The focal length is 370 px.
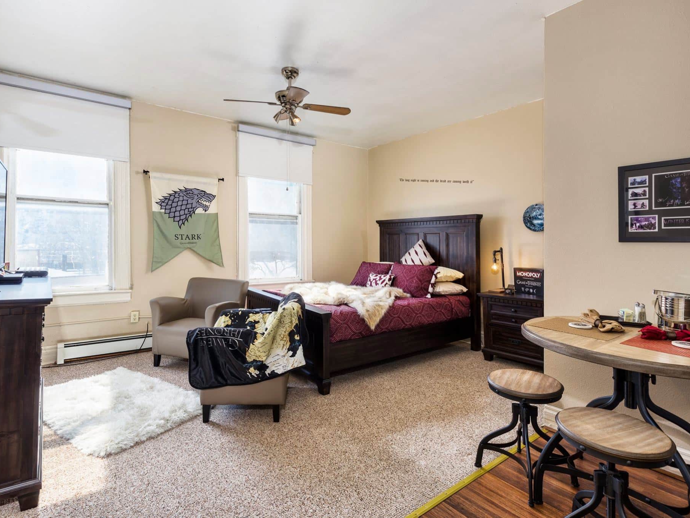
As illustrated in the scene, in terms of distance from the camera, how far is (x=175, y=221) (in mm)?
4375

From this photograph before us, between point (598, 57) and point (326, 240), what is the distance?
13.0 ft

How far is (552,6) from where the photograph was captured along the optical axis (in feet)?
7.98

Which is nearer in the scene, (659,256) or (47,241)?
(659,256)

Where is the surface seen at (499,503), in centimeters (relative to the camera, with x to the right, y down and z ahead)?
(72, 115, 173)

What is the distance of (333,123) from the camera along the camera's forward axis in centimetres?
483

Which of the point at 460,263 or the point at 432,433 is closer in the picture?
the point at 432,433

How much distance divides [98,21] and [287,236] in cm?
312

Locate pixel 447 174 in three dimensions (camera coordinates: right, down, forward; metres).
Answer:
(1.37, -1.11, 4.90)

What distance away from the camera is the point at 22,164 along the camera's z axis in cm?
365

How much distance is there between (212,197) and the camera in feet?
15.1

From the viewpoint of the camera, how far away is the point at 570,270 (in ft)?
7.94

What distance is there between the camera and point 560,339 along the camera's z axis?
1692 mm

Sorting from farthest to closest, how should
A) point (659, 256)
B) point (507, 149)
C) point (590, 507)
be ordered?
point (507, 149)
point (659, 256)
point (590, 507)

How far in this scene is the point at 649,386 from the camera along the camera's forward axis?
2103 mm

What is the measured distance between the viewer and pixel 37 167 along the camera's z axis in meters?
3.72

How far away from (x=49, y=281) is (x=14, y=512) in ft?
5.04

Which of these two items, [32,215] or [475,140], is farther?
[475,140]

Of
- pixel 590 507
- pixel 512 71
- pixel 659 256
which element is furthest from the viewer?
pixel 512 71

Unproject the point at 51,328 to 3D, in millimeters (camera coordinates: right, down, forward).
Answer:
(-2907, 684, 3760)

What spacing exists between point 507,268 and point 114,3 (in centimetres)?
424

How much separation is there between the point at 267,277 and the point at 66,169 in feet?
8.16

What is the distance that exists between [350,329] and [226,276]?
225cm
